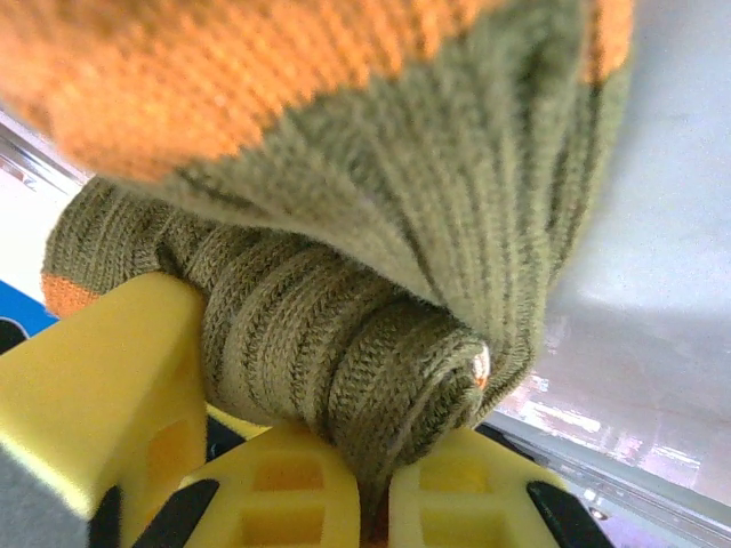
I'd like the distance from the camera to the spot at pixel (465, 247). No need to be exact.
6 cm

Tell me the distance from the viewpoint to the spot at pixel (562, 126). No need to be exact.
5 cm

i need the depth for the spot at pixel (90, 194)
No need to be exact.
8 cm

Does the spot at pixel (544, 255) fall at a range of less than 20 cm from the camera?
yep

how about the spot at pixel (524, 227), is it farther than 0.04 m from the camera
yep

